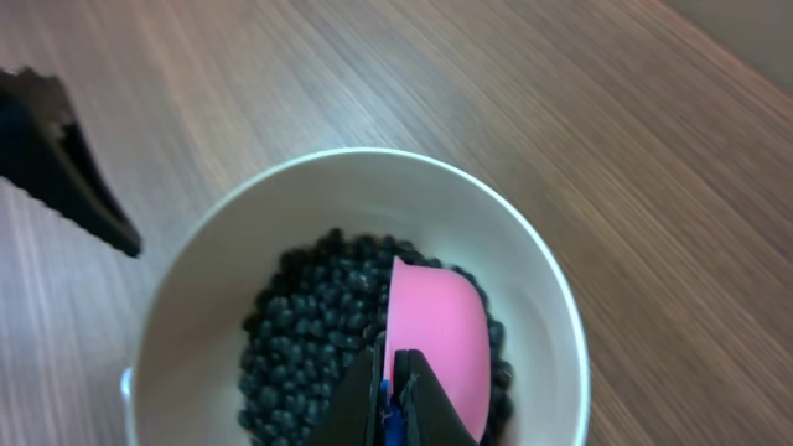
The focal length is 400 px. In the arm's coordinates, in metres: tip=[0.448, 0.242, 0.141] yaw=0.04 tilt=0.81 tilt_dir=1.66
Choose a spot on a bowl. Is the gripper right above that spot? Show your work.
Bowl: pixel (376, 191)
Spot straight below the gripper: (408, 377)
Error right in the image: about -0.013 m
Error up in the image: about 0.083 m
Image right, in the arm's axes = (cos(yaw), sin(yaw)) = (cos(0.04), sin(0.04)) = (0.999, 0.040)
Image up, in the arm's axes = (-sin(yaw), cos(yaw)) = (-0.040, 0.999)
Move = error right * image right + error up * image up = -0.013 * (0.999, 0.040) + 0.083 * (-0.040, 0.999) = (-0.016, 0.082) m
New position = tip + move = (0.448, 0.242) + (-0.016, 0.082) = (0.432, 0.324) m
Length of the move = sqrt((-0.016)^2 + 0.082^2) = 0.084 m
Lined up (within 0.02 m)? 0.084 >= 0.02, so no
